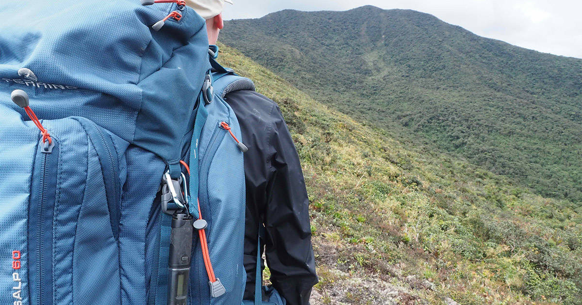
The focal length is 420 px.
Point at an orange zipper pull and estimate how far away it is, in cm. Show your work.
Location: (25, 104)
Endpoints: (14, 90), (52, 143)
Size in pixels = sqrt((52 - 14)^2 + (143 - 90)^2) = 65 px
Real size ≈ 7.0 cm
Depth = focal length * real size / size in pixels = 420 * 7.0 / 65 = 45.2 cm
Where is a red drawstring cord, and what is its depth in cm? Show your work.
Location: (203, 238)
Endpoints: (183, 160), (212, 282)
Size in pixels = sqrt((212 - 183)^2 + (282 - 160)^2) = 125 px
Real size ≈ 17.0 cm
Depth = focal length * real size / size in pixels = 420 * 17.0 / 125 = 57.1 cm
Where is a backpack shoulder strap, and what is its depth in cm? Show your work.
Location: (226, 77)
Endpoints: (209, 52), (252, 90)
Size in pixels = sqrt((252 - 209)^2 + (90 - 52)^2) = 57 px
Real size ≈ 10.6 cm
Depth = focal length * real size / size in pixels = 420 * 10.6 / 57 = 78.1 cm
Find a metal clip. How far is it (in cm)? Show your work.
Location: (174, 194)
Endpoints: (169, 171), (173, 213)
Size in pixels = sqrt((173 - 169)^2 + (213 - 171)^2) = 42 px
Real size ≈ 5.7 cm
Depth = focal length * real size / size in pixels = 420 * 5.7 / 42 = 57.0 cm
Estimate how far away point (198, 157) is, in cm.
59.7
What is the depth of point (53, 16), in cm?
51.7
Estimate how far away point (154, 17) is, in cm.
56.2
